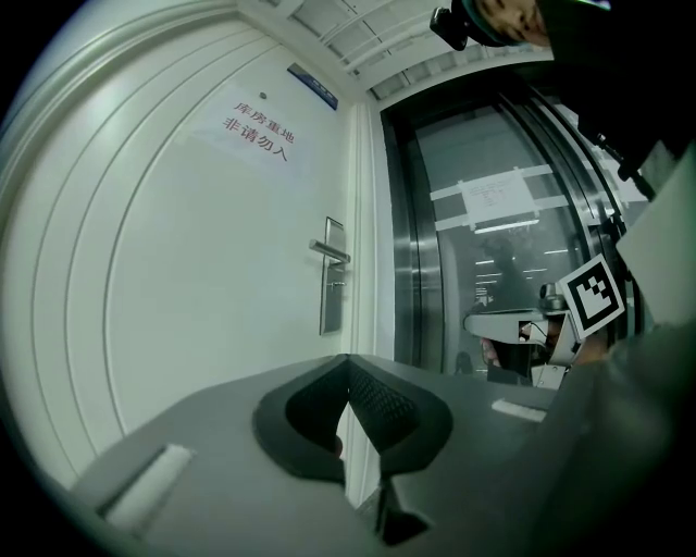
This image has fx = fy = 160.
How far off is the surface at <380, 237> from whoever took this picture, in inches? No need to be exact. ~25 in
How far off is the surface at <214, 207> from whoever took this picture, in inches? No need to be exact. ~9 in
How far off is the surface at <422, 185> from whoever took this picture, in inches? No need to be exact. ~31 in
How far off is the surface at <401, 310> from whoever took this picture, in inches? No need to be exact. ~26 in
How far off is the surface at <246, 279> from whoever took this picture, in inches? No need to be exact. ~11 in
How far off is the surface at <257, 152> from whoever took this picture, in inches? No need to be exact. ~12 in
